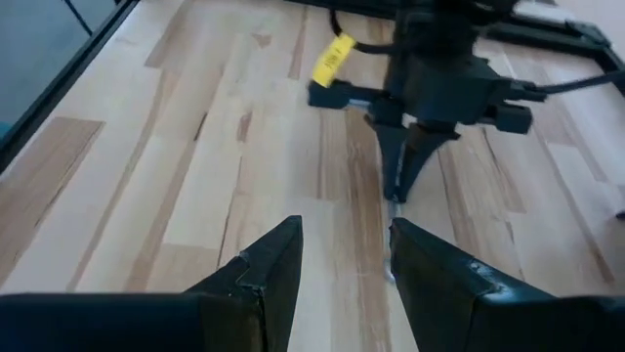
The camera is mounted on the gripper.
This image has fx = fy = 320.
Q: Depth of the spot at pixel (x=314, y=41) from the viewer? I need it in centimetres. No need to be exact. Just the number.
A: 43
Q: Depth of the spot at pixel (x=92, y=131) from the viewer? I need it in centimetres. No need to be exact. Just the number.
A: 29
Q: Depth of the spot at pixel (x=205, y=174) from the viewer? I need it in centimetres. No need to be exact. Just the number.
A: 28
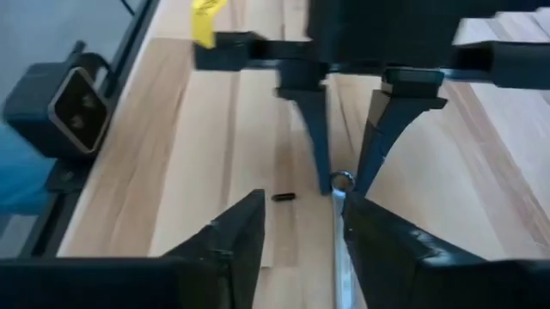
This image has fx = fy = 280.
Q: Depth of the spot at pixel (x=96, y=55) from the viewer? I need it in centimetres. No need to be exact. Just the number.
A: 22
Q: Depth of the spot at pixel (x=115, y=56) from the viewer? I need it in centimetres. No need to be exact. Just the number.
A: 25
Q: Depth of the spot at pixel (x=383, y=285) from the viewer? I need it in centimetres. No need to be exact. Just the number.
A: 7
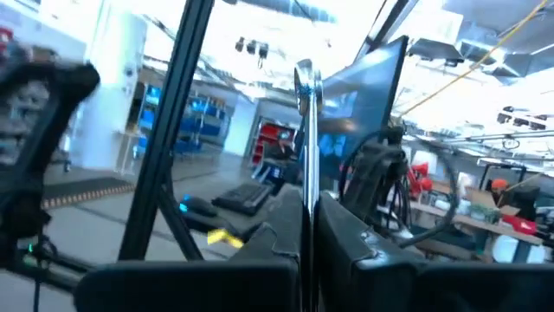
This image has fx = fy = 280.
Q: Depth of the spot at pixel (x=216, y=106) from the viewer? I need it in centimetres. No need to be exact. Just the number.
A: 483
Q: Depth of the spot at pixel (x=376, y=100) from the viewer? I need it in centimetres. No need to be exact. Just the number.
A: 77
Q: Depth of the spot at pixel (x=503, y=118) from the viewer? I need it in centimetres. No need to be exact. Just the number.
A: 415
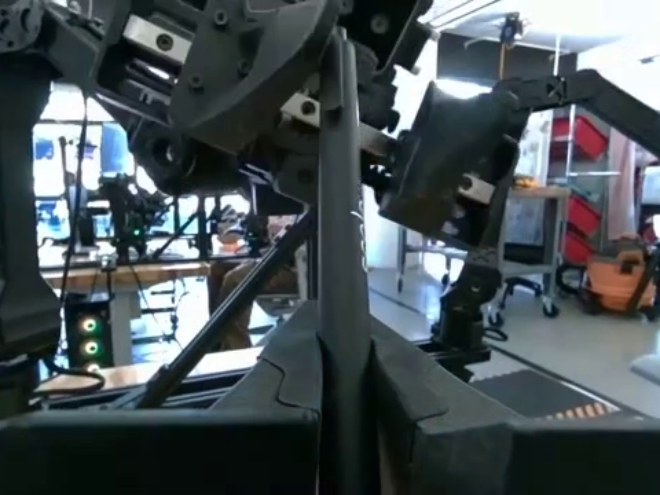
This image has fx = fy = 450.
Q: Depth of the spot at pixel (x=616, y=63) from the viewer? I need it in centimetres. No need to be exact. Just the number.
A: 463
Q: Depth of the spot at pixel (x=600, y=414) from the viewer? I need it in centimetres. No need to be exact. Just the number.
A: 195
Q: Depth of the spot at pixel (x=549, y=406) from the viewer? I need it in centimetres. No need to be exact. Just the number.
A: 200
